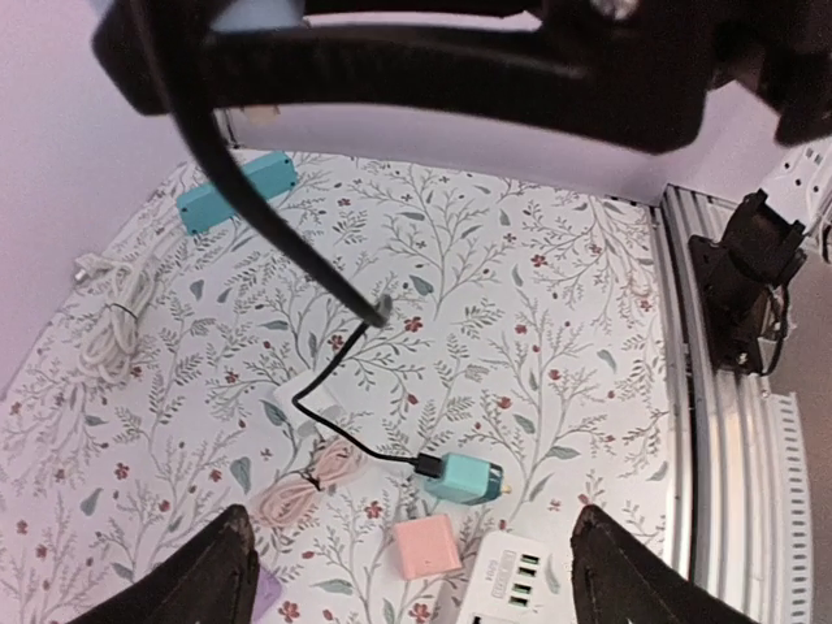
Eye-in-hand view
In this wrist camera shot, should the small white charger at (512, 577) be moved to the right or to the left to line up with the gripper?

Left.

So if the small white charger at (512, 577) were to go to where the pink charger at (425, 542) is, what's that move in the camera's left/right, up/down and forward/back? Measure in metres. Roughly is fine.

0.06 m to the left, then 0.02 m up, then 0.02 m forward.

